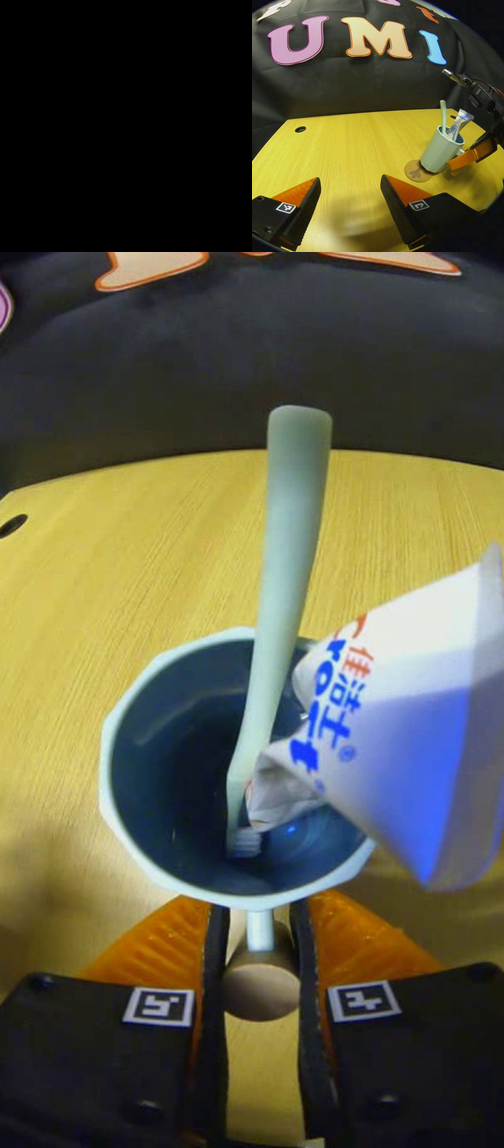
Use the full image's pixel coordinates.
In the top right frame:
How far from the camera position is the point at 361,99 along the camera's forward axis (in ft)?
1.792

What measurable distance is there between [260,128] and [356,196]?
0.660 metres

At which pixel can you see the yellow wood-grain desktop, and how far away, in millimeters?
(350, 148), 332 millimeters

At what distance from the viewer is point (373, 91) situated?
545 millimetres

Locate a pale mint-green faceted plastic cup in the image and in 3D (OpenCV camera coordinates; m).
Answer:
(440, 150), at (0.141, 0.057, 0.227)

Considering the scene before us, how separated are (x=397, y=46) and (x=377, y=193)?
0.664 meters

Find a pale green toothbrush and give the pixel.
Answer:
[443,114]

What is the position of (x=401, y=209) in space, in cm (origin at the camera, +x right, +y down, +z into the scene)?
(2.6, 7.7, 7.2)

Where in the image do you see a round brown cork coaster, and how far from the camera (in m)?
[414,172], 0.266 m

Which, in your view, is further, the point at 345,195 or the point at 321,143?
the point at 321,143

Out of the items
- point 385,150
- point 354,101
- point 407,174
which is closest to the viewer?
point 407,174

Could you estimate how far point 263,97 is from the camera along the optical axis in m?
0.346

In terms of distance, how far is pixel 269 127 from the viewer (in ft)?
1.413

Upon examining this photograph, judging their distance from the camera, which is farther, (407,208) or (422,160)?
(422,160)

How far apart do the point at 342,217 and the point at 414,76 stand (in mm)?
698

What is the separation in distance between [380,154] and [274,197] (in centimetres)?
28.5

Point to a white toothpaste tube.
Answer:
(458, 123)

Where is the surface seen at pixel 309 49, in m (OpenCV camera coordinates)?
(-0.255, -0.380, 0.331)

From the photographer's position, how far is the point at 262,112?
37.8 cm

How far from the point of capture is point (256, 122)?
0.380 m

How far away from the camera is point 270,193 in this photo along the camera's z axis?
144mm

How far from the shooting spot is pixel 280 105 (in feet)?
1.348
